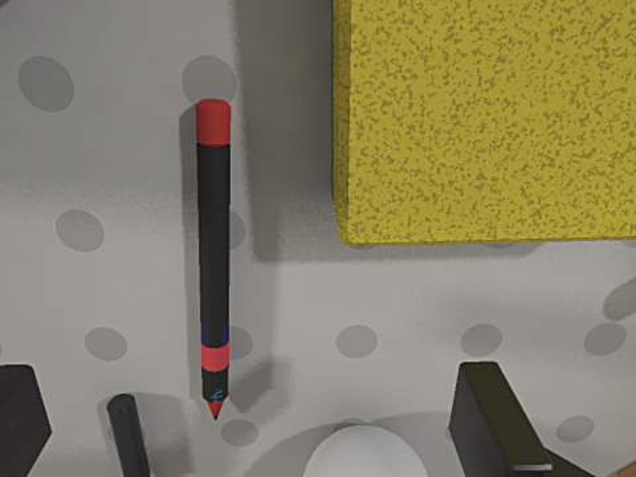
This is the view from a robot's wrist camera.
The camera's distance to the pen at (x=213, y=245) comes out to 125 mm.
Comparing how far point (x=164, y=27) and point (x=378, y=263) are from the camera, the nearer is point (x=164, y=27).
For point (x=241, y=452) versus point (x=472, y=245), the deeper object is point (x=241, y=452).
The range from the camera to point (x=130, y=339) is 148 mm.
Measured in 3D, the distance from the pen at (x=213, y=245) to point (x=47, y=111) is 51 mm.
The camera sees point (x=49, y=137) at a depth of 120 mm.
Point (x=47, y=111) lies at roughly 117 mm from the camera.
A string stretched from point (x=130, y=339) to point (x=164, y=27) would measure 90 mm.
